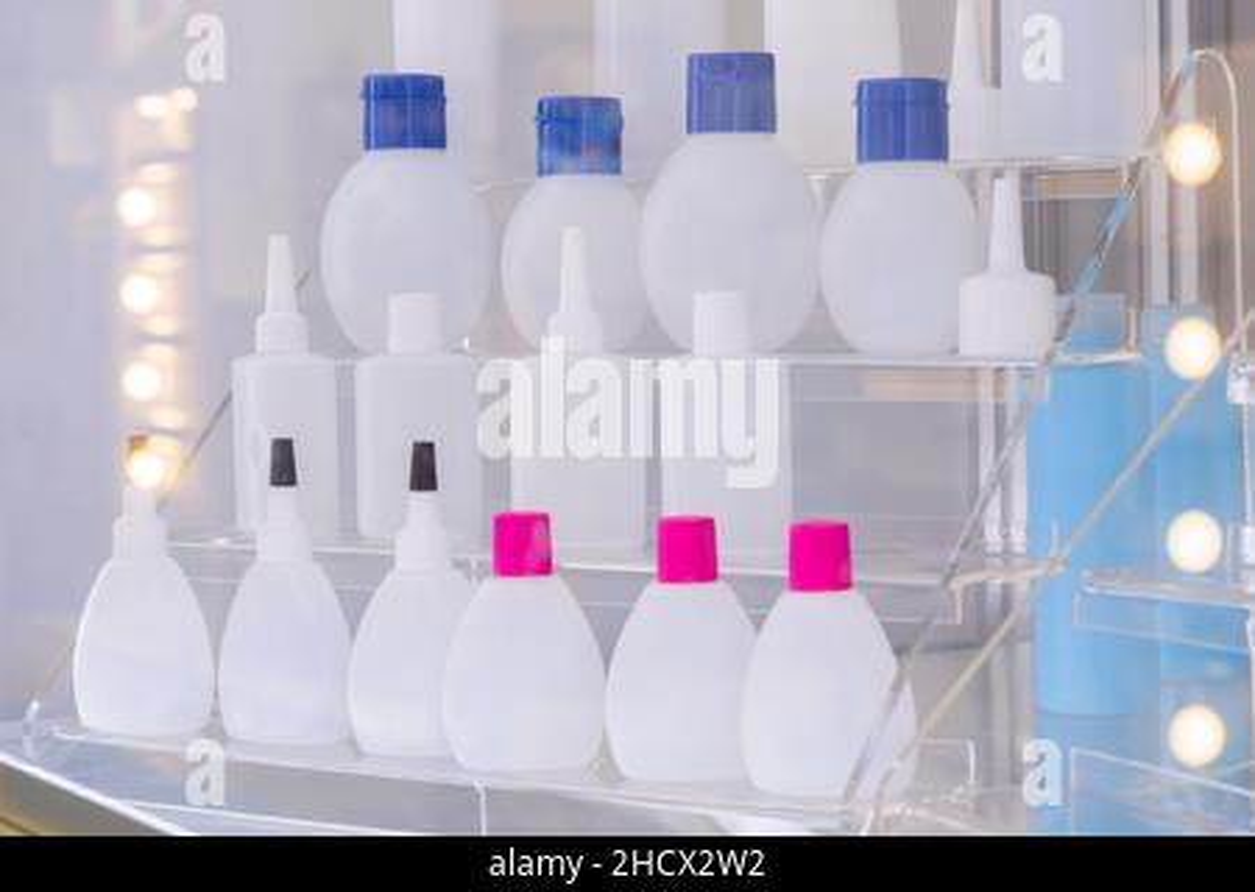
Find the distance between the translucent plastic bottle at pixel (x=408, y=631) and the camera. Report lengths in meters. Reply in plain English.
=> The camera sees the translucent plastic bottle at pixel (x=408, y=631) at a depth of 1.54 meters.
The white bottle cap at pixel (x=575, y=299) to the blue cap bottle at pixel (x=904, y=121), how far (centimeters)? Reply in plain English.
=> A straight line from the white bottle cap at pixel (x=575, y=299) to the blue cap bottle at pixel (x=904, y=121) would be 17 centimeters long.
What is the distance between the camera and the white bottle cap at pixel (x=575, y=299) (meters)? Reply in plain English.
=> The white bottle cap at pixel (x=575, y=299) has a depth from the camera of 1.59 meters.
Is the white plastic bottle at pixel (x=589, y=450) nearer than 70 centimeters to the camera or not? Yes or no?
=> no
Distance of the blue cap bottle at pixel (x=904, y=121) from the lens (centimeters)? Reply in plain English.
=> From the lens, the blue cap bottle at pixel (x=904, y=121) is about 154 centimeters away.
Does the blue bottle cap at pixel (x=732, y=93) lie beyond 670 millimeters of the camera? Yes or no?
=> yes
